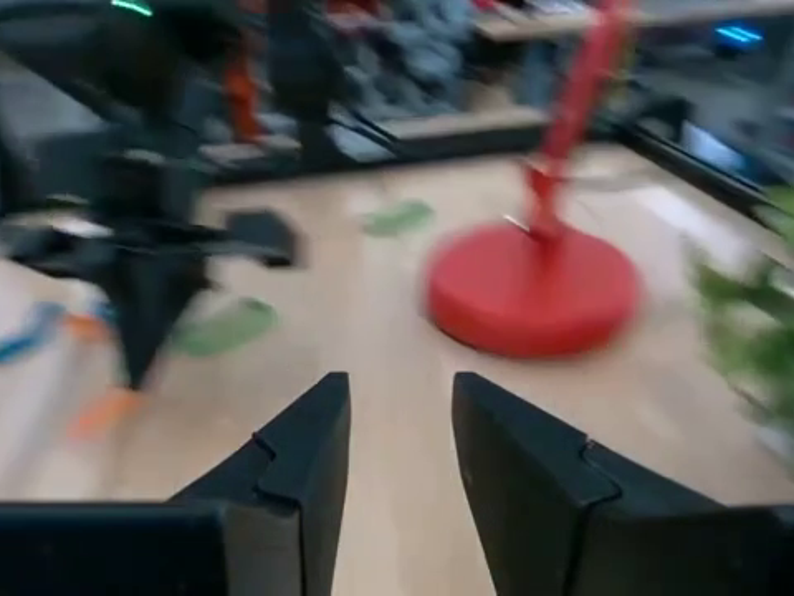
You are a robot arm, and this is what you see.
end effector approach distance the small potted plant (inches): 3.6
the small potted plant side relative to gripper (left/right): right
